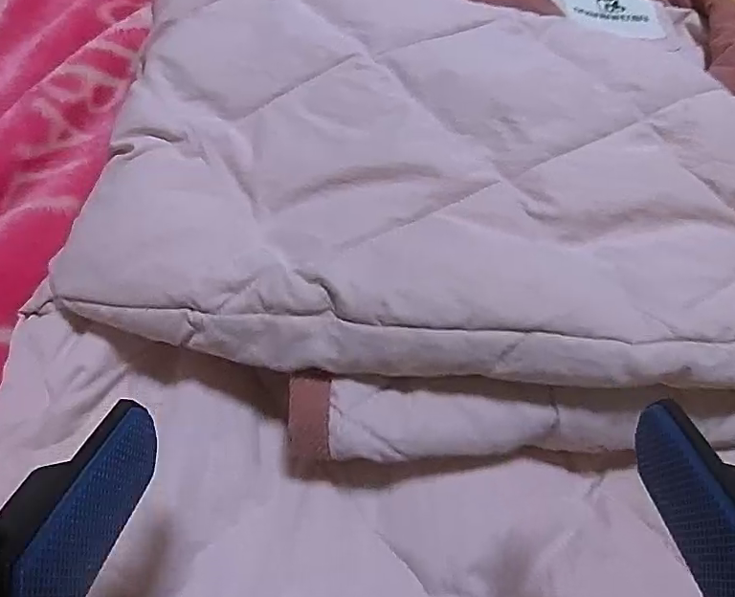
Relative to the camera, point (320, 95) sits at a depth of 0.199 m.
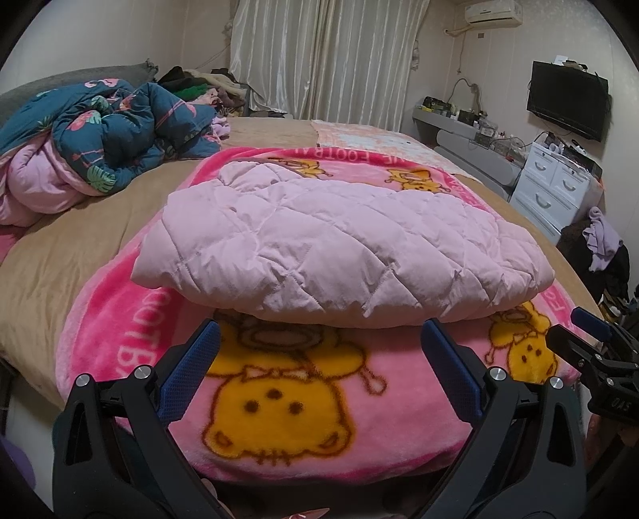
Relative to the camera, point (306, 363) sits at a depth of 0.239 m.
